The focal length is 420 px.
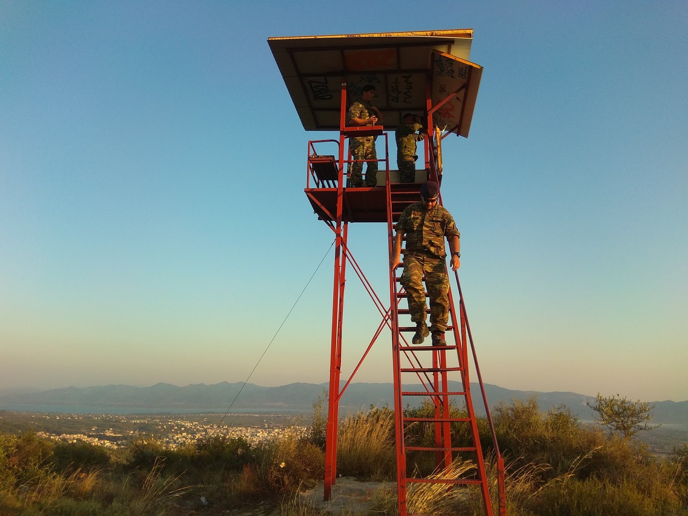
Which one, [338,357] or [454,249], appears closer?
[454,249]

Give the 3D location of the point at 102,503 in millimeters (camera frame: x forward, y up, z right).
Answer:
(8352, -4861, -4785)

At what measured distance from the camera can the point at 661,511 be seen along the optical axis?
261 inches

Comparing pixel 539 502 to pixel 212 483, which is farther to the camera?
pixel 212 483

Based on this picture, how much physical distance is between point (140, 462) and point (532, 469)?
10977 millimetres

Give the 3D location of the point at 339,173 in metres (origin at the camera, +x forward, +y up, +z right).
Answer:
(9.41, 1.87, -0.09)

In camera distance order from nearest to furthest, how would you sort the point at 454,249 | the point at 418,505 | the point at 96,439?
the point at 418,505
the point at 454,249
the point at 96,439

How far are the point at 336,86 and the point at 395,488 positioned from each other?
30.7 ft

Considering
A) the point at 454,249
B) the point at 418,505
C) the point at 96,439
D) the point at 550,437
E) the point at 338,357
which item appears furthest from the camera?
the point at 96,439

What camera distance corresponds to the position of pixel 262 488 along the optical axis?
9031 mm

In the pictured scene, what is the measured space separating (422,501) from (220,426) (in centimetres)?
2137

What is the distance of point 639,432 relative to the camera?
45.2ft

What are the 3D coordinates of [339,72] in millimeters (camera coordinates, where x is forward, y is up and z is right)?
(10539, 4643, -113)

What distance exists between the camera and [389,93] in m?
11.3

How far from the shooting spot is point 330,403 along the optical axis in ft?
28.6

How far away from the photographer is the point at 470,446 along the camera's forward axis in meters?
11.4

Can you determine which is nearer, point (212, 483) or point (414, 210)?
point (414, 210)

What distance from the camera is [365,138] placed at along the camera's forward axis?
10312mm

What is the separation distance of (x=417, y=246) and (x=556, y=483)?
5.39 m

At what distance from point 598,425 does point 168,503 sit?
12.1 meters

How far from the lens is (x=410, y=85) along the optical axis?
11.0 m

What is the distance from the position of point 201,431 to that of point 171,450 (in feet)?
50.3

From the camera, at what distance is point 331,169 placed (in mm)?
10766
